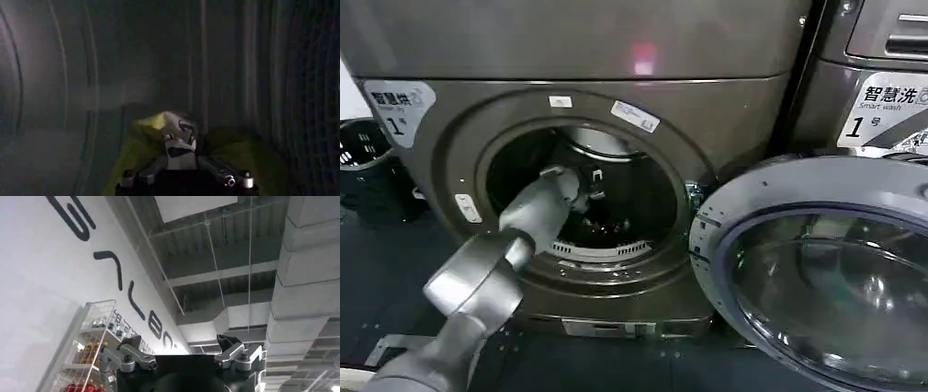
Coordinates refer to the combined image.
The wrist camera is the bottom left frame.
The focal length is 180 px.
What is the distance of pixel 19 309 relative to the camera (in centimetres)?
77.7

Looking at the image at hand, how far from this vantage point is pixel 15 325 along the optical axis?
0.752 metres

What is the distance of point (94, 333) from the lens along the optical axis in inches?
41.40

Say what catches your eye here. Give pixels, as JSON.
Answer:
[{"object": "ceiling", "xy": [229, 265]}, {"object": "white wall", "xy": [47, 276]}]

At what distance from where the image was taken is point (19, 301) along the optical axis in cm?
78.1

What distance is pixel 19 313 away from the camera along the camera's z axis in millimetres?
770

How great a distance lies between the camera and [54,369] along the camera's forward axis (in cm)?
87.6

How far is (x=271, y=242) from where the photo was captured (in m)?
2.185
